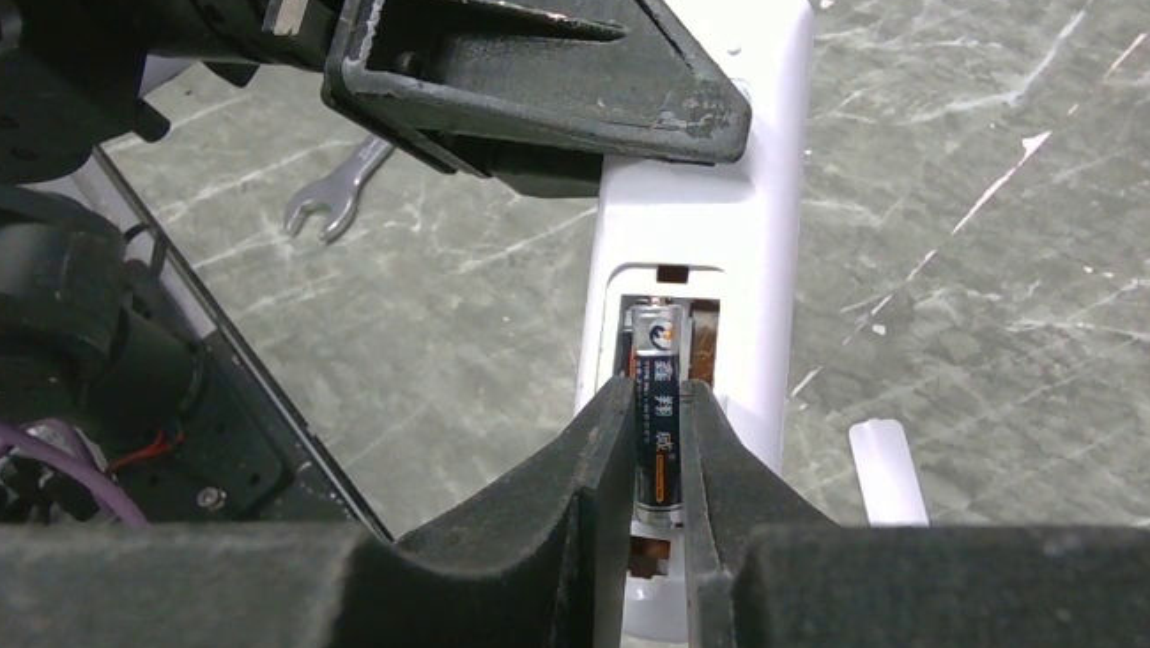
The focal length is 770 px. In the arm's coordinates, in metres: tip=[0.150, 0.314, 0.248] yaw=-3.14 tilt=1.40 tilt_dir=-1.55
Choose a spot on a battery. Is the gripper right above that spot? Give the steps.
Battery: at (657, 346)
Spot straight below the gripper: (732, 602)
Offset right in the picture ≈ 0.001 m
Offset up in the picture ≈ 0.009 m
Picture right, in the arm's axes = (cos(yaw), sin(yaw)) = (cos(-3.14), sin(-3.14)) = (-1.000, -0.002)
Picture up, in the arm's axes = (-sin(yaw), cos(yaw)) = (0.002, -1.000)
Move = offset right × picture right + offset up × picture up = 0.001 × (-1.000, -0.002) + 0.009 × (0.002, -1.000) = (-0.001, -0.009) m
Target = tip + move = (0.150, 0.314) + (-0.001, -0.009) = (0.149, 0.305) m
Length of the move = √((-0.001)² + (-0.009)²) = 0.009 m
Lined up (within 0.02 m)? 0.009 < 0.02, so yes
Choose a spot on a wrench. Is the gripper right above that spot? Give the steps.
Wrench: at (329, 195)
Spot straight below the gripper: (732, 602)
Offset right in the picture ≈ -0.251 m
Offset up in the picture ≈ 0.247 m
Picture right, in the arm's axes = (cos(yaw), sin(yaw)) = (cos(-3.14), sin(-3.14)) = (-1.000, -0.002)
Picture up, in the arm's axes = (-sin(yaw), cos(yaw)) = (0.002, -1.000)
Move = offset right × picture right + offset up × picture up = -0.251 × (-1.000, -0.002) + 0.247 × (0.002, -1.000) = (0.251, -0.246) m
Target = tip + move = (0.150, 0.314) + (0.251, -0.246) = (0.401, 0.068) m
Length of the move = √(0.251² + (-0.246)²) = 0.351 m
Lined up (within 0.02 m)? 0.351 ≥ 0.02, so no
